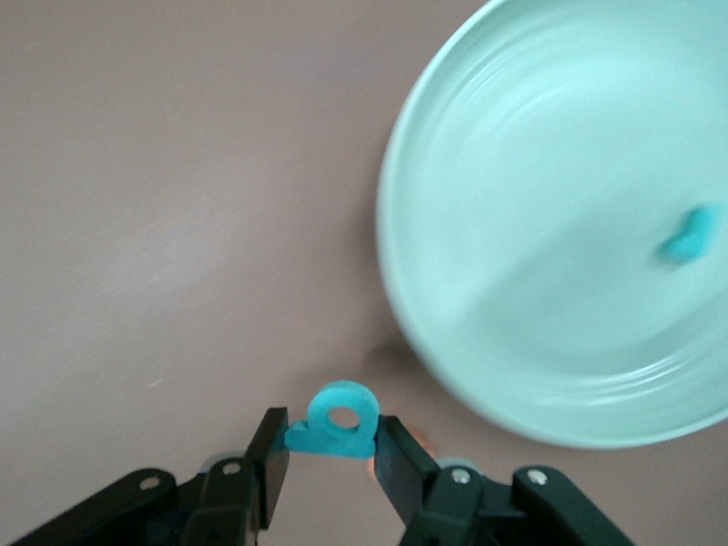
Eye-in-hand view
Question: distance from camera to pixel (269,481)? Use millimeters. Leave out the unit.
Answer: 127

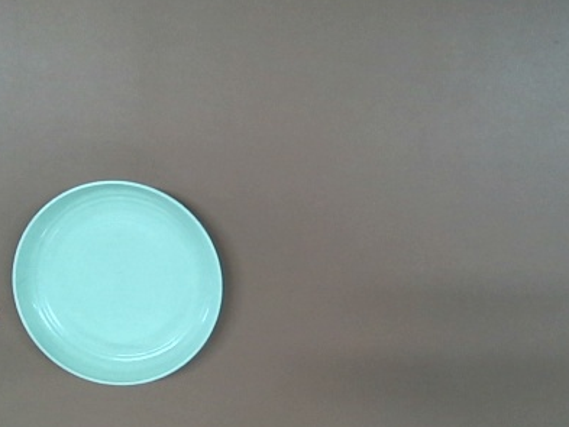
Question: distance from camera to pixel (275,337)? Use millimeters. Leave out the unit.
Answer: 549

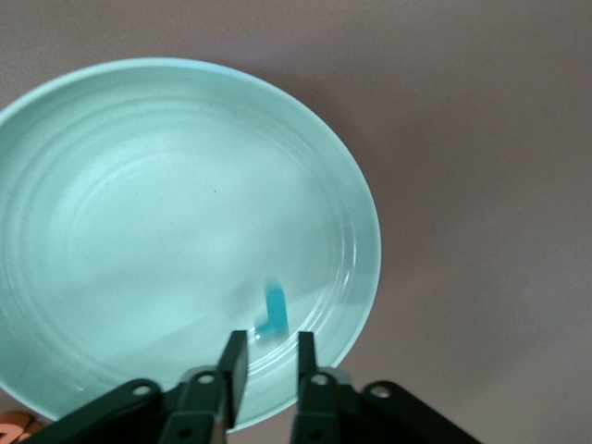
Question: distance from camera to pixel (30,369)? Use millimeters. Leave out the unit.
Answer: 176

